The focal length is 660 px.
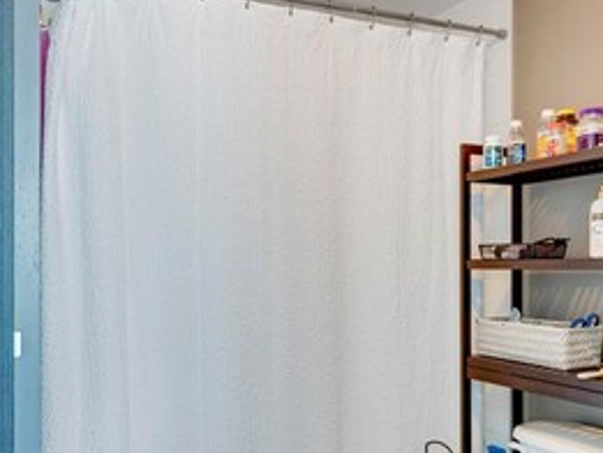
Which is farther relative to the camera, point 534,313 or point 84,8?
point 534,313

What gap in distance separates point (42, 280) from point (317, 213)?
0.84 metres

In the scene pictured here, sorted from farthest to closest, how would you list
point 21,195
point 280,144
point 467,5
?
1. point 467,5
2. point 280,144
3. point 21,195

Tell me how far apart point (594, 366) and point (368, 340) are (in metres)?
0.68

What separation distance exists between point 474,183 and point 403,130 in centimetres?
31

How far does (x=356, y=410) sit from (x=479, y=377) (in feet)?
1.36

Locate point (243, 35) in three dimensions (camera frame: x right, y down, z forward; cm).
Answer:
(-17, -56, 204)

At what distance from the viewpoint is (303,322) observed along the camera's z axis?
2.05 metres

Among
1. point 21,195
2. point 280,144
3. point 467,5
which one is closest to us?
point 21,195

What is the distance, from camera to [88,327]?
5.86 ft

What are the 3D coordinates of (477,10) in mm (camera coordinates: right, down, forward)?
(689, -835, 2678)

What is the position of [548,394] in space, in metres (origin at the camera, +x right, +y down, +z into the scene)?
(0.71, 0.49, 1.88)

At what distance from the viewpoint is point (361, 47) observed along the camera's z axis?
7.30ft

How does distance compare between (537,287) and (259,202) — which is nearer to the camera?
(259,202)

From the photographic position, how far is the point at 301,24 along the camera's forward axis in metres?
2.13

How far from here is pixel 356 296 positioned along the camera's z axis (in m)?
2.14

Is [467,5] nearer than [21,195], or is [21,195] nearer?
[21,195]

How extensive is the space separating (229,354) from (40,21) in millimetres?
1049

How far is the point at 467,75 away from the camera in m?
2.41

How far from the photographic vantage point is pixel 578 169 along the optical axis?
209cm

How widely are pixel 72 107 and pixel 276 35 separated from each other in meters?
0.66

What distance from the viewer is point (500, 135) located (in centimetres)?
259

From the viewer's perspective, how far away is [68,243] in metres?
1.77
